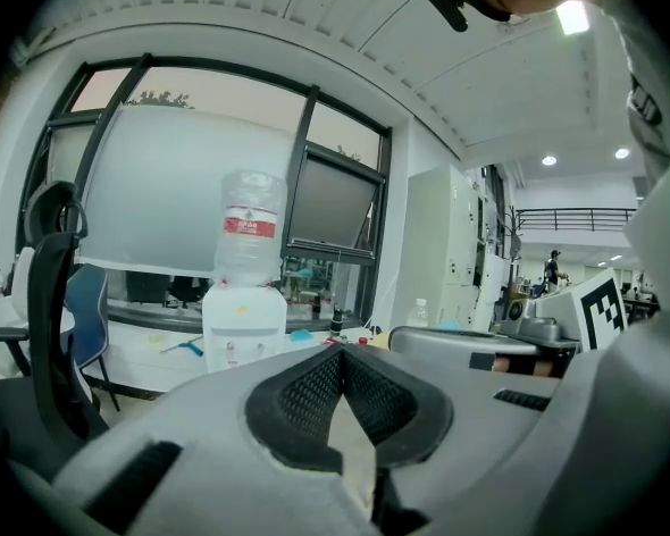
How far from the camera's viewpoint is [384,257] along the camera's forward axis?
62.17 inches

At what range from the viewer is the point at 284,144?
3.823 ft

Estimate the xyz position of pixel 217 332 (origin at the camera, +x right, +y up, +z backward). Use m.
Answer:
(-0.420, -0.233, -0.531)

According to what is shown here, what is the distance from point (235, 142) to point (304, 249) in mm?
993

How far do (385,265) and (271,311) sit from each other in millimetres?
1198

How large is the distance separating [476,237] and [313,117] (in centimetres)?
186.6

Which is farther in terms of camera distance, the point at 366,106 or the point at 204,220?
the point at 366,106

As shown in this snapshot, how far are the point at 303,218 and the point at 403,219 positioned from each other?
86.4 cm

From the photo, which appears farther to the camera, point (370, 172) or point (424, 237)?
point (370, 172)

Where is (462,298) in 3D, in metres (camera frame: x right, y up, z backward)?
(1.070, -0.265, -1.232)

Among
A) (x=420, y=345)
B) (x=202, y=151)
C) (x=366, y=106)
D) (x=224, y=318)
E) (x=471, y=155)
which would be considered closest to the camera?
(x=420, y=345)

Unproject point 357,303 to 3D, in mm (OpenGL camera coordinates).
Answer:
(238, -389, -1824)

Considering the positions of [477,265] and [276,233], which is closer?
[276,233]

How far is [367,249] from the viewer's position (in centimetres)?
168.7

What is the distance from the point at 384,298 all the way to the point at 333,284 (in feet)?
1.794

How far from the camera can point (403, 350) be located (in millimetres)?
113

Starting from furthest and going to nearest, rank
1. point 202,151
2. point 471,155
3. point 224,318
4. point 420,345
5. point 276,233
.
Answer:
point 471,155 → point 202,151 → point 276,233 → point 224,318 → point 420,345

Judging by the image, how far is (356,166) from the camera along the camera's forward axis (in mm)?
1405

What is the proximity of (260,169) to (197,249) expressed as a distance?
0.739 metres

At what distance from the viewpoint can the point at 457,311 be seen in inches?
47.34

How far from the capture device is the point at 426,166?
150.4 cm

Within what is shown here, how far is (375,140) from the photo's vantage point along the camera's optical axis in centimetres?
160.8

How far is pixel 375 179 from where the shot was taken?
153.6cm
